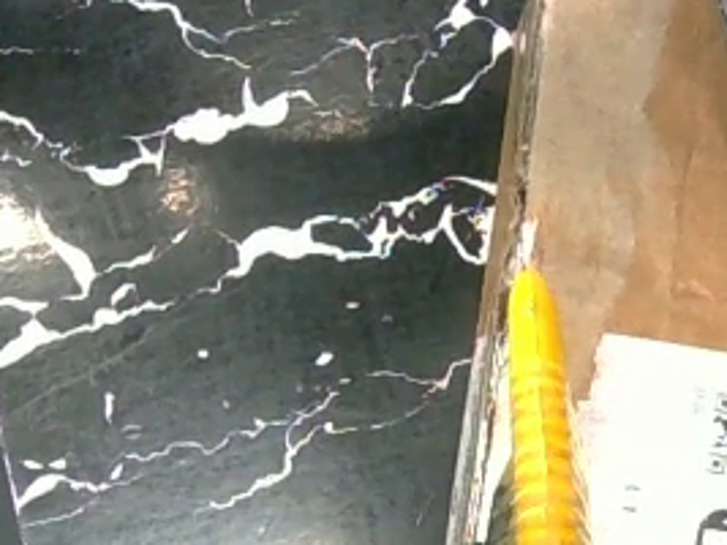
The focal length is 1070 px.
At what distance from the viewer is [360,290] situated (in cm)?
28.0

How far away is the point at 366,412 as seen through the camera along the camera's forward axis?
0.905ft

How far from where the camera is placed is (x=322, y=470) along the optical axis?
0.275m

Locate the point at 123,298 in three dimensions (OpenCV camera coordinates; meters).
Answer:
(-0.058, 0.008, 0.283)

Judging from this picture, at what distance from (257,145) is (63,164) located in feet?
0.155

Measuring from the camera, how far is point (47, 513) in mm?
277

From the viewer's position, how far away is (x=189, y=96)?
28.8cm

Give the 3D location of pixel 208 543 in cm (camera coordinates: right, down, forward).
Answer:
(-3.9, 6.9, 27.4)

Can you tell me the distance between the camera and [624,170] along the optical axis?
0.206 metres

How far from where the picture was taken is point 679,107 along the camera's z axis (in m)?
0.206

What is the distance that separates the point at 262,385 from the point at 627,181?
0.378 ft

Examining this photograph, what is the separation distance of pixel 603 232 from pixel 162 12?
0.458 feet

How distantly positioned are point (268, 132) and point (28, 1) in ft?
0.215

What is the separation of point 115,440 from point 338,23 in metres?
0.119

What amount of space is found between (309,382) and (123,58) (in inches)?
3.64

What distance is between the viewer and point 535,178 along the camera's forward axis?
0.672 ft

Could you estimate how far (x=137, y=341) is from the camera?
281mm

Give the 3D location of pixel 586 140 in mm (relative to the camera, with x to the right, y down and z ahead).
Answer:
(43, -25, 207)
